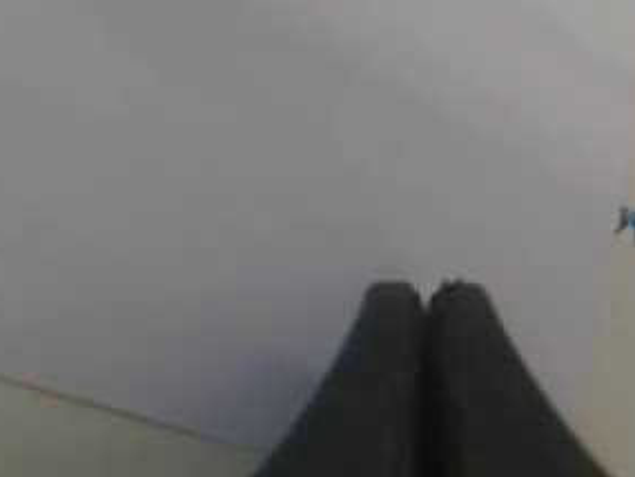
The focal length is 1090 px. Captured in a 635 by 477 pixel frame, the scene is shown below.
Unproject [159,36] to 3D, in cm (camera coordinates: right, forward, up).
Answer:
(-1.8, 12.6, 2.3)

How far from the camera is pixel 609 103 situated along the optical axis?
0.14 metres

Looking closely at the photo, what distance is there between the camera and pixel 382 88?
0.428 feet

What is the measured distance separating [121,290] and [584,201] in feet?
0.18

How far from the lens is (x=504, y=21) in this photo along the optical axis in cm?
13.5

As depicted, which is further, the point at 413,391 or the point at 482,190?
the point at 482,190

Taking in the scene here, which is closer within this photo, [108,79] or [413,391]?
[413,391]

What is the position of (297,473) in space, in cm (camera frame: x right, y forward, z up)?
(-0.1, 8.3, -1.7)

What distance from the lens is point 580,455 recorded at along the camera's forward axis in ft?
0.28

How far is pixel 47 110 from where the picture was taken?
123 mm

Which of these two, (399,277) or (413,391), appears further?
(399,277)

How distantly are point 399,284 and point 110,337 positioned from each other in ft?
0.10

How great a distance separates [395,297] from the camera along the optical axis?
11.3cm

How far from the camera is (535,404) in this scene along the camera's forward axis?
0.09m

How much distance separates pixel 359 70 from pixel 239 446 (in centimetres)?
4.4

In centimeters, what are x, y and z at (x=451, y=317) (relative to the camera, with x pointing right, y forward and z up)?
(1.3, 10.7, -0.8)

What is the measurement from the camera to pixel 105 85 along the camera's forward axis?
124 mm

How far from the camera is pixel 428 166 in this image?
0.13 meters

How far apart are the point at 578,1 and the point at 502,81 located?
0.02 meters

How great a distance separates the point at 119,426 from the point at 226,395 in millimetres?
11

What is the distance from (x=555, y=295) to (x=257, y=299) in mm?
36
